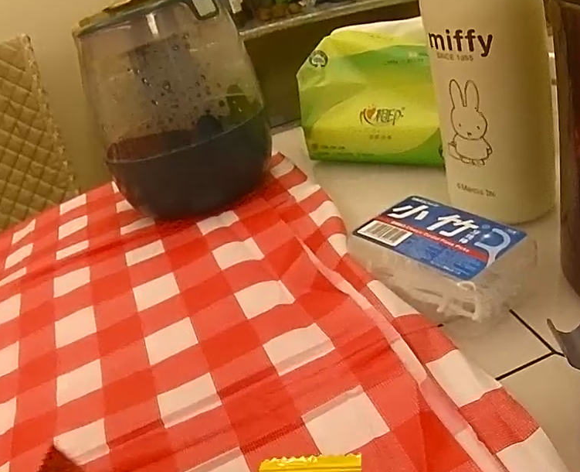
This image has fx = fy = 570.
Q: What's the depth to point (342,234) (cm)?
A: Looks like 32.7 cm.
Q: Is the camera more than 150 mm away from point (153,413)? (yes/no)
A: yes
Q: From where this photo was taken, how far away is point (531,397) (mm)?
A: I'd estimate 210 mm.
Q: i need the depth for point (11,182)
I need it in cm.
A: Roughly 103.3 cm.
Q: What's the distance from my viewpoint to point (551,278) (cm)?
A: 27.3 cm from the camera.
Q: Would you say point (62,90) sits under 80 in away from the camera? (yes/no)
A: yes
